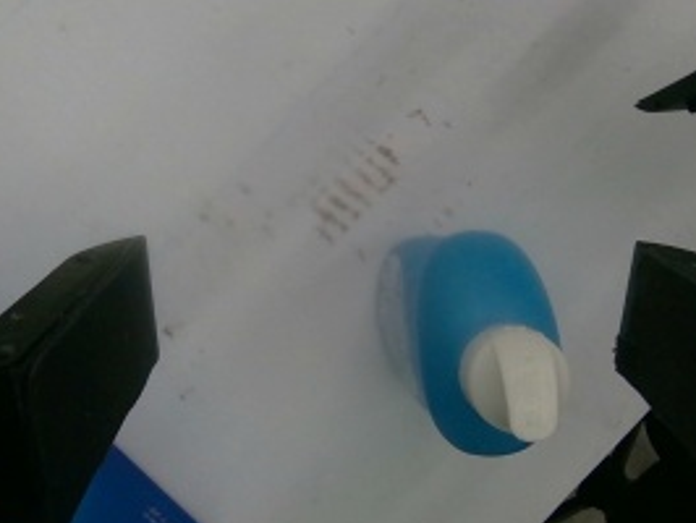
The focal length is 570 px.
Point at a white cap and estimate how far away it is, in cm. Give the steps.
Pixel: (514, 364)
Edge pixels: (514, 328), (514, 435)
Size in pixels = 435 - 328 = 107 px
Real size ≈ 3.2 cm
Distance = focal length · real size / size in pixels = 570 · 3.2 / 107 = 17.0 cm
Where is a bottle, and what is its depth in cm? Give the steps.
Pixel: (467, 325)
Edge pixels: (443, 238), (502, 452)
Size in pixels = √((502 - 443)² + (452 - 238)²) = 222 px
Real size ≈ 8.0 cm
Distance = focal length · real size / size in pixels = 570 · 8.0 / 222 = 20.5 cm
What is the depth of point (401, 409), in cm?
36.5
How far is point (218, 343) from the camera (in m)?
0.363
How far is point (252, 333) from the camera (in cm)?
36.3
